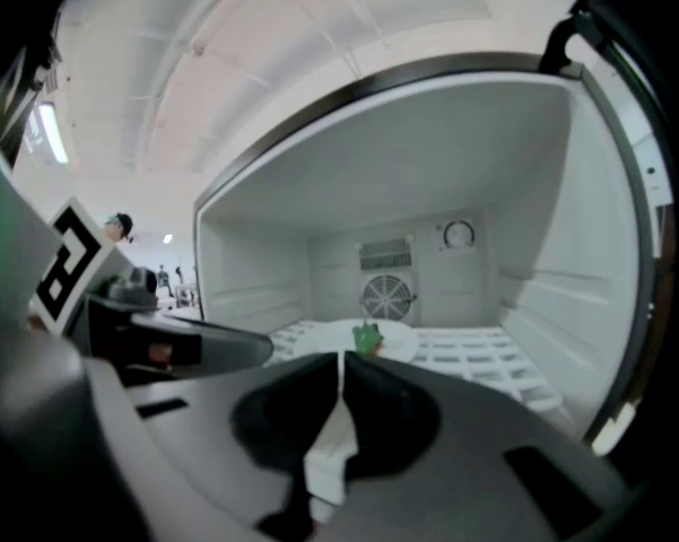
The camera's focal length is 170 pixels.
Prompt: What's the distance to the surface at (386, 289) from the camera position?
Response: About 27.0 cm

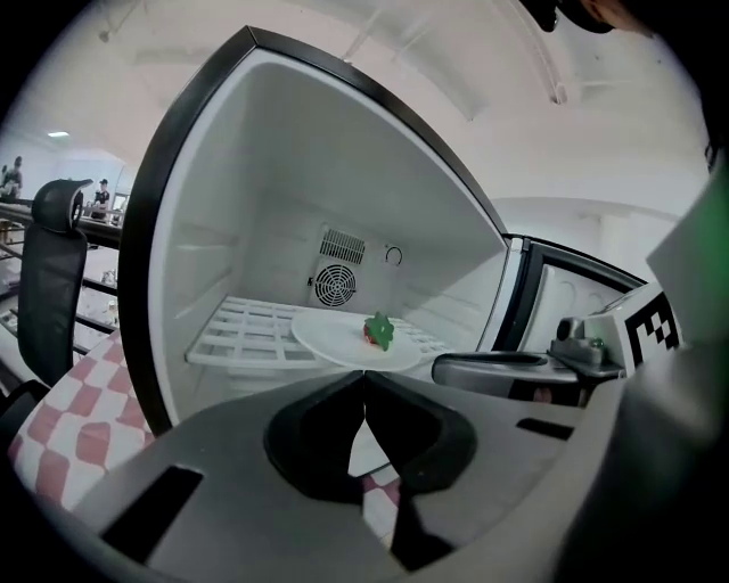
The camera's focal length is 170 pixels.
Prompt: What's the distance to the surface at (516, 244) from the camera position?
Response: About 21.8 cm

